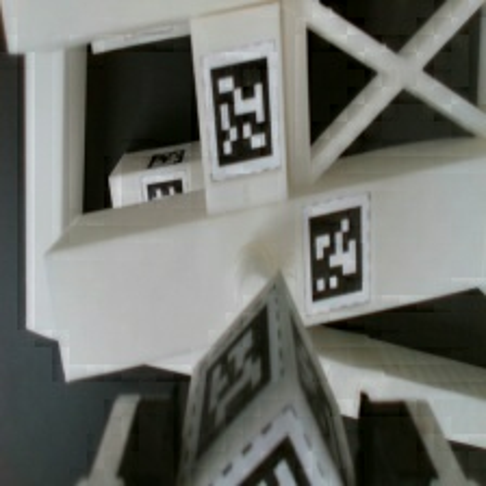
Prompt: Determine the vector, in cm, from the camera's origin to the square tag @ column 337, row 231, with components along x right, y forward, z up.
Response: (3.4, 12.6, 0.2)

